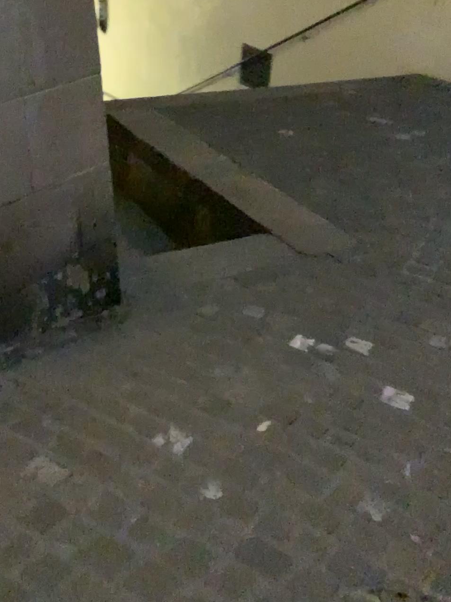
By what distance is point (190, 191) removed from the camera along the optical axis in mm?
4540

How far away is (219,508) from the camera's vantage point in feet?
6.22

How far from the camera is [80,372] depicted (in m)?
2.36

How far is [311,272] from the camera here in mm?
3204

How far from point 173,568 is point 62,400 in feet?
2.22

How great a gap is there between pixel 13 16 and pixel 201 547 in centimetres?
146

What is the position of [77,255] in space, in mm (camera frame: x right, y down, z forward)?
(-510, -157, 2596)

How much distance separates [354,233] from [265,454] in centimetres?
168

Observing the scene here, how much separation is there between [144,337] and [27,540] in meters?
1.04

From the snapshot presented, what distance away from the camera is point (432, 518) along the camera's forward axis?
1970 millimetres

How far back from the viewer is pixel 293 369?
99.9 inches

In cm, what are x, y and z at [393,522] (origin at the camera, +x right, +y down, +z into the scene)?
(41, 54, 194)

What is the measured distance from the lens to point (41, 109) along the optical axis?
2.25 m

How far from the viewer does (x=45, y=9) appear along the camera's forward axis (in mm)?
2143

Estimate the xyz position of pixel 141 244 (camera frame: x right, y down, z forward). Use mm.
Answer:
(-480, -321, 4304)

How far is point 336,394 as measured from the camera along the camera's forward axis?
2.43 meters

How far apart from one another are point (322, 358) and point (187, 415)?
0.60 metres
